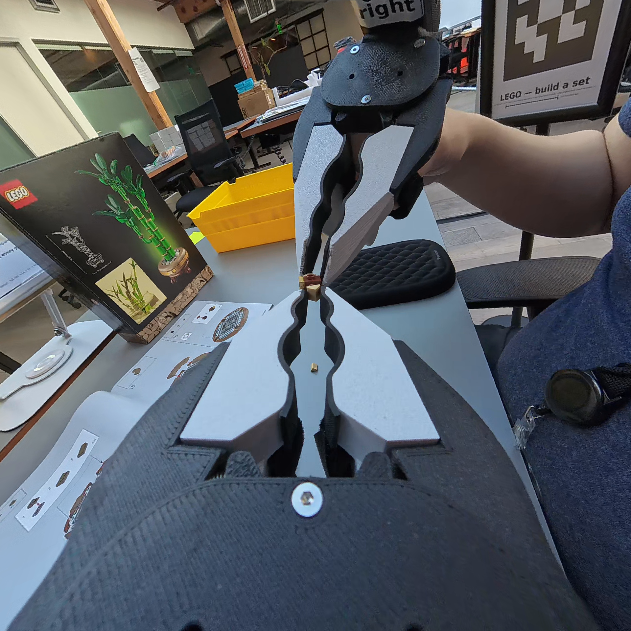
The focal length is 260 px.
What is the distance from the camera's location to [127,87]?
4.841m

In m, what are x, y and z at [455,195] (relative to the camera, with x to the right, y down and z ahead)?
(1.058, -0.908, 2.008)

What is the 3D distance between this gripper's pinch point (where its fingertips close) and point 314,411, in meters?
0.160

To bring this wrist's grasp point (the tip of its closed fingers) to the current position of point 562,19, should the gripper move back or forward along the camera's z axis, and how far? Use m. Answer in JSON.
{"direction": "forward", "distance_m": 0.319}

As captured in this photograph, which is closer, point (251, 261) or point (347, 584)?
point (347, 584)

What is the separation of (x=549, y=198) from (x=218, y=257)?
0.582 metres

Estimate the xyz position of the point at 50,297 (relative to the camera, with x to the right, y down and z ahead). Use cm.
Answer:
(-45.4, -3.1, 45.3)

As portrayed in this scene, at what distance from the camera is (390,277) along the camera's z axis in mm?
358

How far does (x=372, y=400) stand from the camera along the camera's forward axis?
0.242ft

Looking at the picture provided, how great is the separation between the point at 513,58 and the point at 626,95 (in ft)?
8.389

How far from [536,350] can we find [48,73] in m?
6.257

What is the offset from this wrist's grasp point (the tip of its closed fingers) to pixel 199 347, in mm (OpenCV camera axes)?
(-172, 62, 241)

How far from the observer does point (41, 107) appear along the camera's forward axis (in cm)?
367.0

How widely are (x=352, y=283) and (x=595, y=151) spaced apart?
26.6 cm

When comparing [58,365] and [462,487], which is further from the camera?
[58,365]

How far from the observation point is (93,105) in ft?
14.137

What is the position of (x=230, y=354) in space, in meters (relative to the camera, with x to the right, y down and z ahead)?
(-0.029, 0.013, 0.090)

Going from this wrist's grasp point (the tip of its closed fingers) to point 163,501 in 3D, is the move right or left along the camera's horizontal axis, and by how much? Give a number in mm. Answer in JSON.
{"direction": "left", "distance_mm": 30}

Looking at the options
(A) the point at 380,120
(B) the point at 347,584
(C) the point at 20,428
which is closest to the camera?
(B) the point at 347,584

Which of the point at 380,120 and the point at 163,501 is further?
the point at 380,120

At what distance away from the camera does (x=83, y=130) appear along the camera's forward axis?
160.16 inches

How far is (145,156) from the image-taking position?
3.446 meters

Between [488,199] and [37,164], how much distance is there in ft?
1.678

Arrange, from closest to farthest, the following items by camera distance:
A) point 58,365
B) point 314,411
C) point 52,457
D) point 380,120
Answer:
1. point 380,120
2. point 314,411
3. point 52,457
4. point 58,365

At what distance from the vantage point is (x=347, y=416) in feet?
0.228

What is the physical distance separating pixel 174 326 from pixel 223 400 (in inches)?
17.11

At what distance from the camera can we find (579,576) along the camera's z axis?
14.9cm
